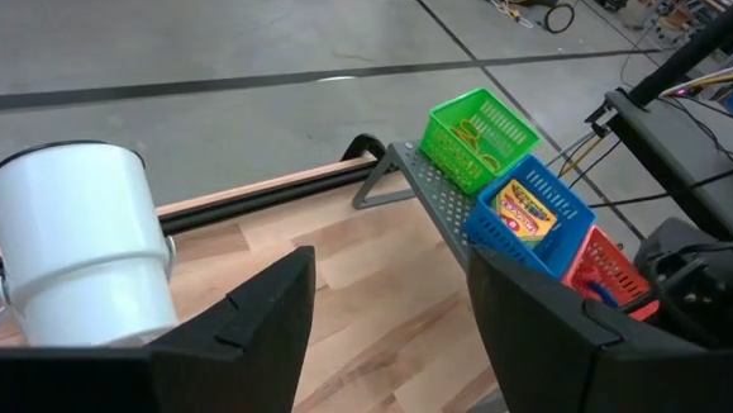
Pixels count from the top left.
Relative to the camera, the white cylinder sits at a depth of 0.274 m.
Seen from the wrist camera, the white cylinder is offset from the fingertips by 0.200 m to the left.
